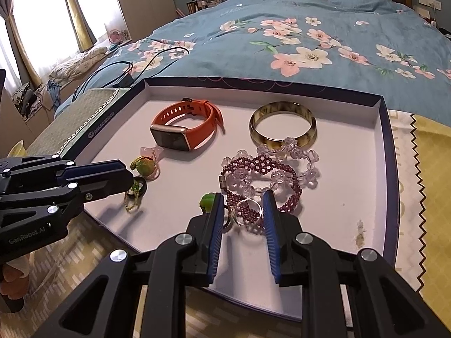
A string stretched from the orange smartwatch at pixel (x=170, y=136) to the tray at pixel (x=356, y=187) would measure 165 mm.
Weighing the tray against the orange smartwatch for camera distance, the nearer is the tray.
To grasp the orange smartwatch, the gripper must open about 70 mm.
